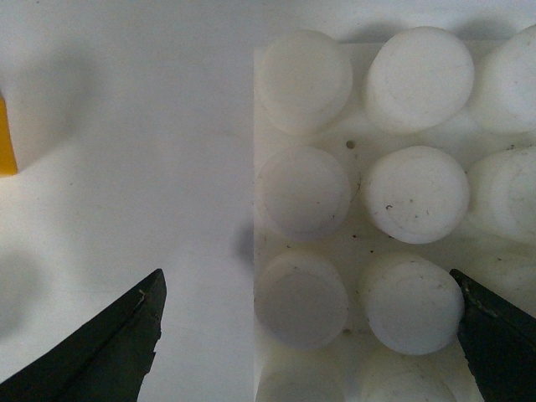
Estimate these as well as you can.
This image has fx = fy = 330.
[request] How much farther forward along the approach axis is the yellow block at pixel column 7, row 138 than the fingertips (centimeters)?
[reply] 5.5 cm
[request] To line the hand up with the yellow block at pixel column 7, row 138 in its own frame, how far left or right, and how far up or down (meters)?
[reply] 0.115 m to the left, then 0.026 m up
